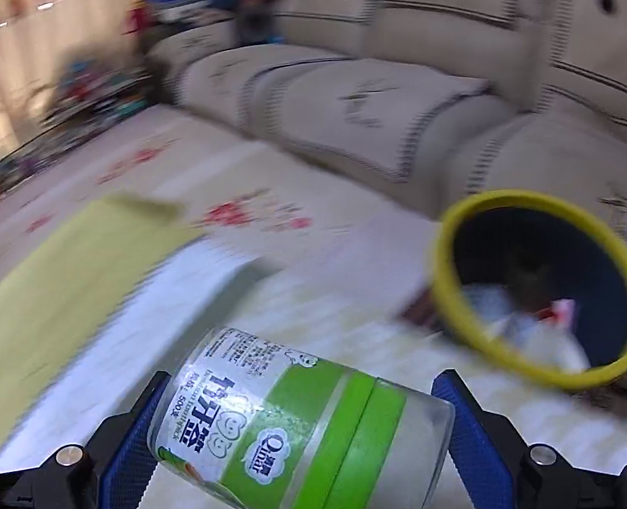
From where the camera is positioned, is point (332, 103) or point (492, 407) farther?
point (332, 103)

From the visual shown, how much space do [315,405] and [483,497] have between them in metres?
0.04

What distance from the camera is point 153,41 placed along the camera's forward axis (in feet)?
5.75

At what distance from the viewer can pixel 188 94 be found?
165.7 centimetres

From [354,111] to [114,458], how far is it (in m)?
1.09

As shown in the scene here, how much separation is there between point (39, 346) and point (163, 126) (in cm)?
181.3

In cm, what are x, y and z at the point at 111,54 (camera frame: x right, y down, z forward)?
(-132.7, -136.7, 203.2)

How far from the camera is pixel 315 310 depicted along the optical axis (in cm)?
22.5

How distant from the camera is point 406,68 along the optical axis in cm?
121.6

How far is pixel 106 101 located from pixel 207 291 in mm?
2270

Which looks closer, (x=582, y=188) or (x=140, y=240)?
(x=140, y=240)

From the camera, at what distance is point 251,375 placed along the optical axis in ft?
0.28

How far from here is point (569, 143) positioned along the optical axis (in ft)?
2.64

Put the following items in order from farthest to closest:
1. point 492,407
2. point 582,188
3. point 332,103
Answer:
point 332,103
point 582,188
point 492,407

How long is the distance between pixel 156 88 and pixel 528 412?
236.4 centimetres

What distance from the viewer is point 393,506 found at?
0.204ft

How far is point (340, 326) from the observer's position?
0.711ft

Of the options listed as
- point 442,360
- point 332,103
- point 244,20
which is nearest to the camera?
point 442,360

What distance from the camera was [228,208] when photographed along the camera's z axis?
3.861 ft

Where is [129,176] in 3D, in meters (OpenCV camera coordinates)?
(-0.761, -0.336, 1.438)

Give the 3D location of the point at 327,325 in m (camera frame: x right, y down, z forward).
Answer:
(0.008, 0.041, 0.218)

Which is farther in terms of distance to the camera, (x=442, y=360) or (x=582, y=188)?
(x=582, y=188)

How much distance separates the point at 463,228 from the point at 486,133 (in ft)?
2.27
